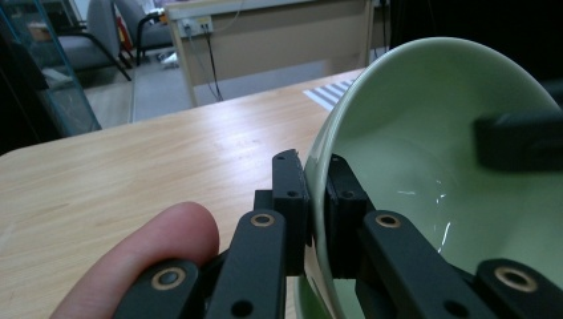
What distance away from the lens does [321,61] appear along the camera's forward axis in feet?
7.751

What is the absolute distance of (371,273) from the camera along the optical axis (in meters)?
0.067

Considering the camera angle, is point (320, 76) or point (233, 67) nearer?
point (233, 67)

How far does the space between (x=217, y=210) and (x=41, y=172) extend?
27.5 cm

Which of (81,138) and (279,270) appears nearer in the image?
(279,270)

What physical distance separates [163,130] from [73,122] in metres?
1.350

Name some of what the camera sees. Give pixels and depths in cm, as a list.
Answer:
- top bowl (440, 174): 15.4 cm

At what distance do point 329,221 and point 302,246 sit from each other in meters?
0.010

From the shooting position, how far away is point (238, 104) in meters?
0.518

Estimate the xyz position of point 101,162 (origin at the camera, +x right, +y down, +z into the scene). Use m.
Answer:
(-0.246, 0.004, 0.392)

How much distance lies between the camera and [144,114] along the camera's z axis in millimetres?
2125

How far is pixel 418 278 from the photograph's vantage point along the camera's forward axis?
0.169 feet

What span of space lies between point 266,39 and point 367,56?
724 millimetres

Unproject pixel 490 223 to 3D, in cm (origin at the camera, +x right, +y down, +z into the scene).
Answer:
(10.1, 3.1, 13.8)

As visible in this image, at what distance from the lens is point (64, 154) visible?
0.419 m

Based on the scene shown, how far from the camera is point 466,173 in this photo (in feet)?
0.476

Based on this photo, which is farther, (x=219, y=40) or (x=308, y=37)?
(x=308, y=37)

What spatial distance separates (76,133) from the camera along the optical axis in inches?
56.48
